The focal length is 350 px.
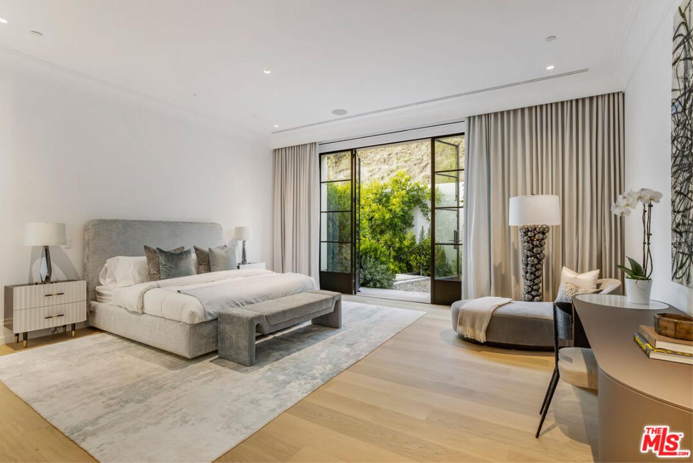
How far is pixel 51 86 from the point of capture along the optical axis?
382 centimetres

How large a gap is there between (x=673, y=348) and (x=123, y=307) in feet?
14.0

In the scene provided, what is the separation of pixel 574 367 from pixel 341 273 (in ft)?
15.1

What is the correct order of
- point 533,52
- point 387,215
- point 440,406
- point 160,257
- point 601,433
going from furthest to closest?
point 387,215, point 160,257, point 533,52, point 440,406, point 601,433

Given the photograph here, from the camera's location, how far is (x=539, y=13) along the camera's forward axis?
110 inches

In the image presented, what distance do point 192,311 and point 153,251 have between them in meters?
1.59

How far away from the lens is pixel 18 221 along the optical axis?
3.57 m

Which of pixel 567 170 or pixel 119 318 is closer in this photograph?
pixel 119 318

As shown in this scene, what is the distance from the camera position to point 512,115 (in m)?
4.63

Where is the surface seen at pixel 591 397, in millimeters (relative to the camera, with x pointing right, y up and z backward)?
(1707, -1157, -2432)

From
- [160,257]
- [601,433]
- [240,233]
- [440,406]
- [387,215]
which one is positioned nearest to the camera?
[601,433]

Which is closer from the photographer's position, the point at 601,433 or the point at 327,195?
the point at 601,433

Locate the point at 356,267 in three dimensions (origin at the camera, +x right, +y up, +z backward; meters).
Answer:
(0.18, -0.65, -6.23)

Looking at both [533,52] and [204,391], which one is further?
[533,52]

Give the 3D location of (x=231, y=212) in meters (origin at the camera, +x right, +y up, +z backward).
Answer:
(-1.95, 0.32, -5.93)

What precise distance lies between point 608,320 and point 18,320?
4.72m

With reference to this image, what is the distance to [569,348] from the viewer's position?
2141mm

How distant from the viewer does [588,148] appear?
4.16 meters

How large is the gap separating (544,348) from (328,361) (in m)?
2.05

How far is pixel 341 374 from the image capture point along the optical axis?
278cm

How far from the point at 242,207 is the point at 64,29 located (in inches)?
136

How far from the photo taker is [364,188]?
880 centimetres

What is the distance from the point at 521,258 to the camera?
443 cm
